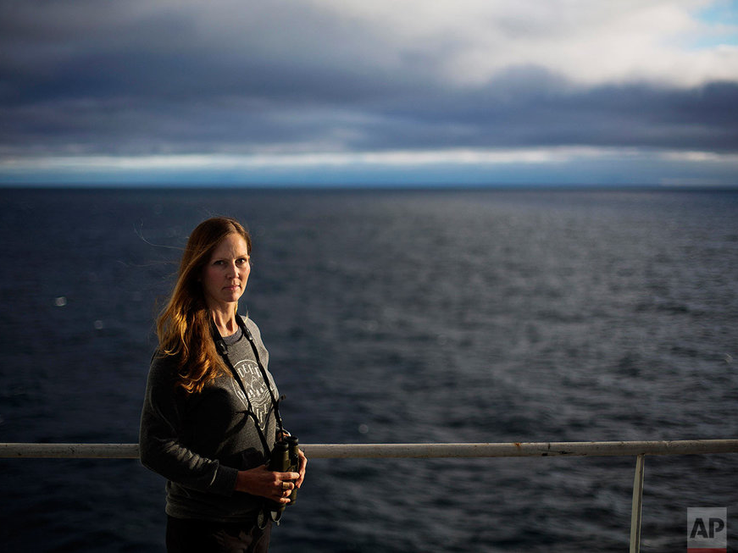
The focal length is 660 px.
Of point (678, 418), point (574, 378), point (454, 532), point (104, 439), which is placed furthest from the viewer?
point (574, 378)

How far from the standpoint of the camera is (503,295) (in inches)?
2134

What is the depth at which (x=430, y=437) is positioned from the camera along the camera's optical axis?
2103 centimetres

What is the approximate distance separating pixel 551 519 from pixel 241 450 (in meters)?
15.9

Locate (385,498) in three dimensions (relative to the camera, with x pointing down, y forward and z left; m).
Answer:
(5.76, 17.27, -0.44)

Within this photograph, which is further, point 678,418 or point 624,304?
point 624,304

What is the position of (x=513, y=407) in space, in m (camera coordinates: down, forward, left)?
(4.81, 24.51, -5.27)

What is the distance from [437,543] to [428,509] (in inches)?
54.4

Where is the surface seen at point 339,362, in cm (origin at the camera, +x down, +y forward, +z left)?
(397, 3080, 138)

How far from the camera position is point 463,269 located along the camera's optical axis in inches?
2778

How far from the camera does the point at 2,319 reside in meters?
39.0

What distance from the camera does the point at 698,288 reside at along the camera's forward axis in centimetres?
5426

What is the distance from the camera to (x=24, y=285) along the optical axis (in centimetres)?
5284

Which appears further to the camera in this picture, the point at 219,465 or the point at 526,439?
the point at 526,439

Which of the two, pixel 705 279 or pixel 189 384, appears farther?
pixel 705 279

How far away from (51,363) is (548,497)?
22.4 metres

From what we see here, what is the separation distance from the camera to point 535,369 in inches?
1192

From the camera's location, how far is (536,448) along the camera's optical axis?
3039mm

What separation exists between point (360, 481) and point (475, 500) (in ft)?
10.3

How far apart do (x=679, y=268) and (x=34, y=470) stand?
63.5 meters

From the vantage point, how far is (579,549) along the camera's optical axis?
605 inches

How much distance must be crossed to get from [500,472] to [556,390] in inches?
325

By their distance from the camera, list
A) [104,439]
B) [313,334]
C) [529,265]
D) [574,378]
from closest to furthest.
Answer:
[104,439]
[574,378]
[313,334]
[529,265]
